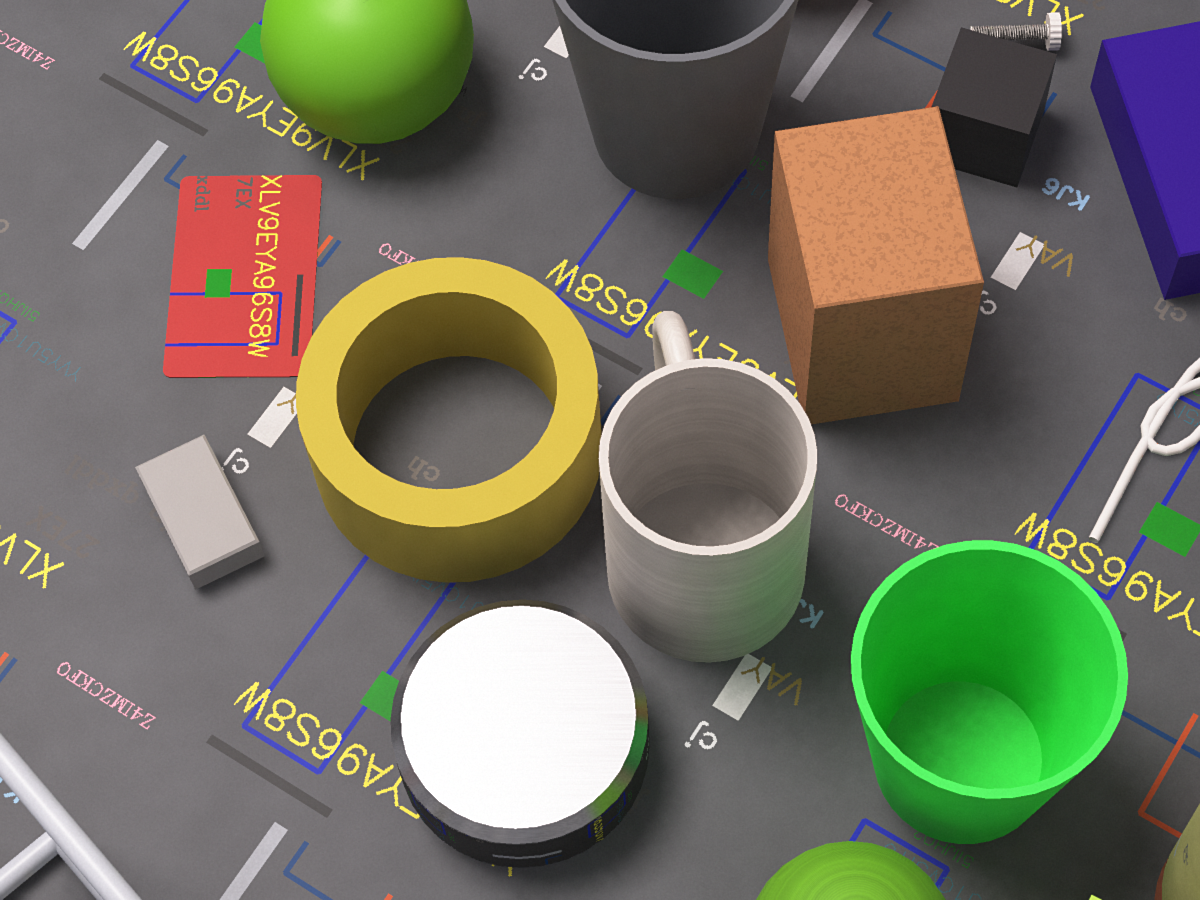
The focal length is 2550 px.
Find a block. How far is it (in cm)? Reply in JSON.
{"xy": [993, 104], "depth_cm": 93.0}
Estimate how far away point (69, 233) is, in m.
0.96
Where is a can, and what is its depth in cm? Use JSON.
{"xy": [521, 733], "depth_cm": 83.3}
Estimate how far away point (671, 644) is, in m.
0.87
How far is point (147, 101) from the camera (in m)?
0.99
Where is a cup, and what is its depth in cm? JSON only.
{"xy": [984, 686], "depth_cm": 86.8}
